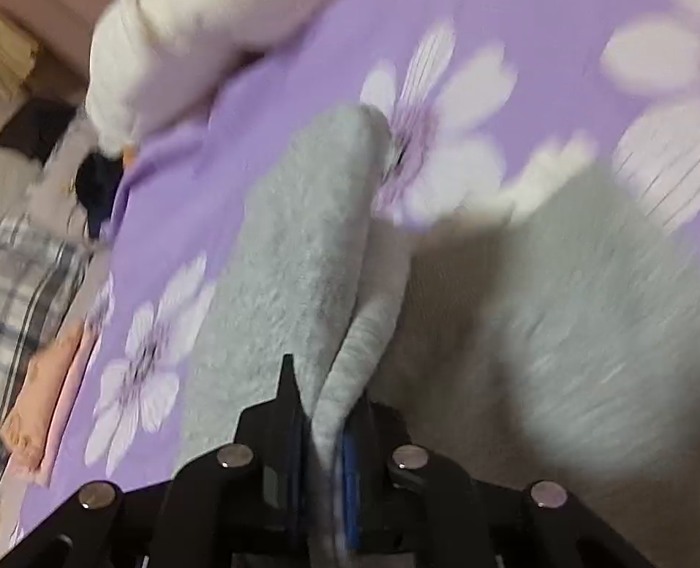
Find the depth of pixel (x=113, y=389).
Answer:
18.8 in
Find the depth of pixel (x=3, y=80).
Answer:
48.1 in
Find the depth of pixel (x=358, y=441).
Answer:
3.2 in
